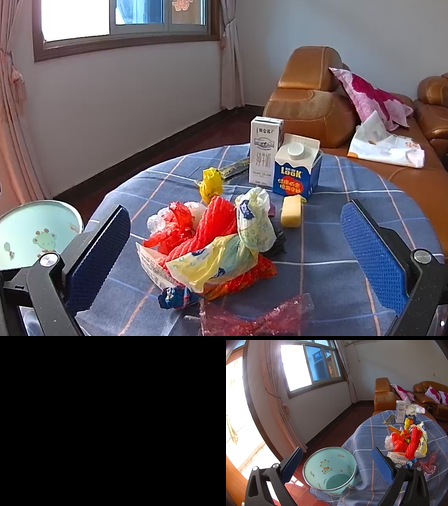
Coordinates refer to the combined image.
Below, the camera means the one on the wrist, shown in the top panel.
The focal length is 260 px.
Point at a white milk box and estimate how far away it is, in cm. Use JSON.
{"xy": [264, 156], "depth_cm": 48.4}
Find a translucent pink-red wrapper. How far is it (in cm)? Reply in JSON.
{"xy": [257, 325], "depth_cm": 20.0}
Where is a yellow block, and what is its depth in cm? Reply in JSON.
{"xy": [291, 211], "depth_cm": 36.8}
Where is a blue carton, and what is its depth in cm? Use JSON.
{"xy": [295, 172], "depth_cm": 44.5}
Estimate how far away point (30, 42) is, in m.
0.934
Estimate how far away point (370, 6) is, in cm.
205.3
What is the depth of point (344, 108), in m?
1.320
